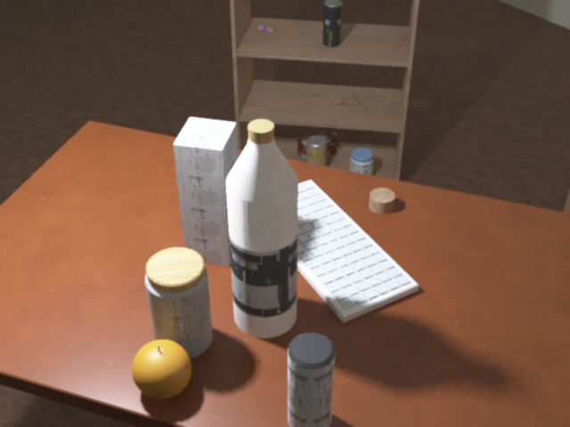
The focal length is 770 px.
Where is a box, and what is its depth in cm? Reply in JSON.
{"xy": [206, 186], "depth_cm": 107.3}
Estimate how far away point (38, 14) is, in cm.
359.6
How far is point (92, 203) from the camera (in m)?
1.284
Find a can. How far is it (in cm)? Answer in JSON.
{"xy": [310, 381], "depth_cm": 84.9}
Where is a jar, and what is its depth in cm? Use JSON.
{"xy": [180, 299], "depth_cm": 94.1}
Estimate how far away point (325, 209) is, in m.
1.244
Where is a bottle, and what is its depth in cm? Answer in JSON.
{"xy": [263, 235], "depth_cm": 93.3}
